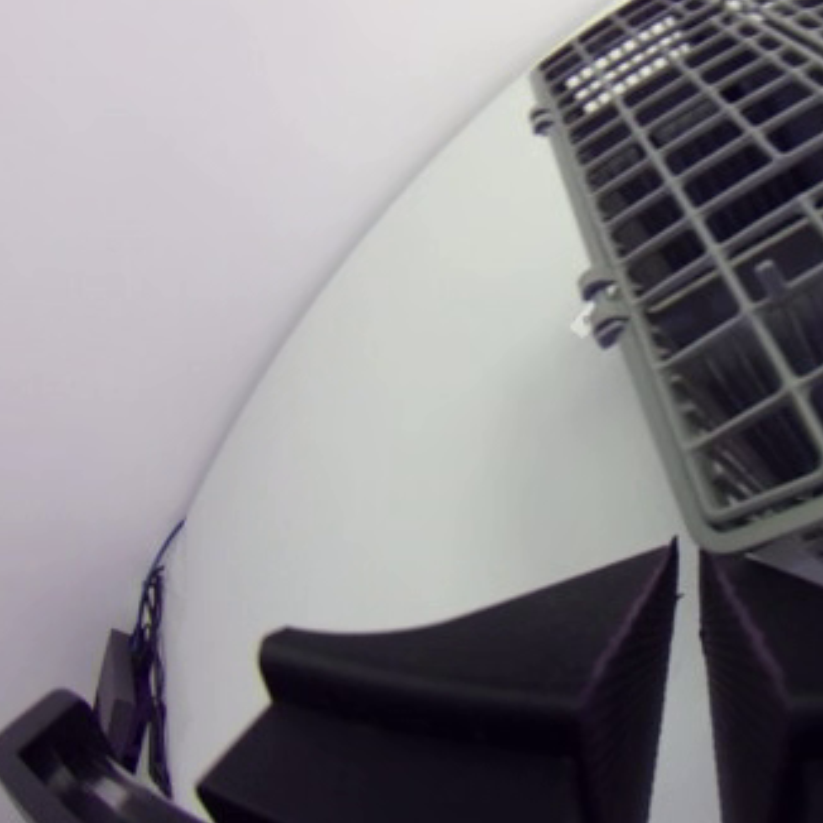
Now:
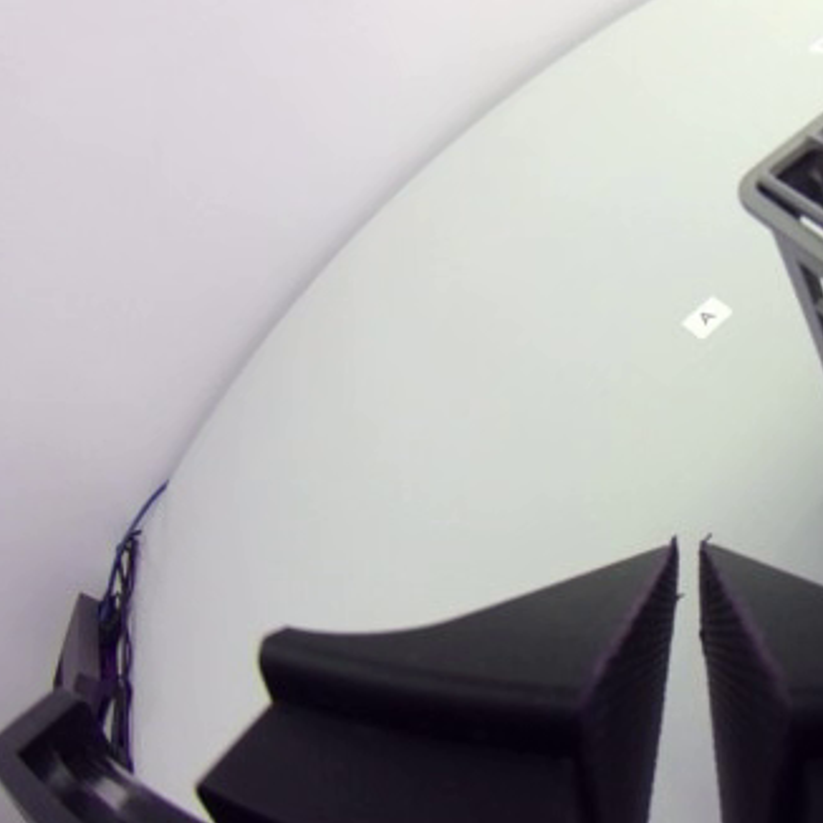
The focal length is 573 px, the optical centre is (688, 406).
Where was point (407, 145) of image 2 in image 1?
[364, 198]
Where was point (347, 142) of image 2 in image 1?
[311, 202]
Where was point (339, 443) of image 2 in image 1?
[325, 458]
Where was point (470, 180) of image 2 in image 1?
[417, 225]
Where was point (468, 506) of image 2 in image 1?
[421, 491]
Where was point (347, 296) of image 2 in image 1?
[324, 336]
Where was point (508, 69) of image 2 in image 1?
[445, 119]
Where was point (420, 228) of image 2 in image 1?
[379, 271]
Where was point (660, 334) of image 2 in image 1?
[553, 338]
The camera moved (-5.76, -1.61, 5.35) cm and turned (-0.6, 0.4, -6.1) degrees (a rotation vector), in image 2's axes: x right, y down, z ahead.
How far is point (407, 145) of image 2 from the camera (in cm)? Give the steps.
In image 1: (364, 198)
Lens distortion: too large to triangulate
Estimated depth ~ 43.5 cm
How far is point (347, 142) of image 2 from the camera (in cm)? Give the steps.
In image 1: (311, 202)
Lens distortion: too large to triangulate
Estimated depth ~ 39.5 cm
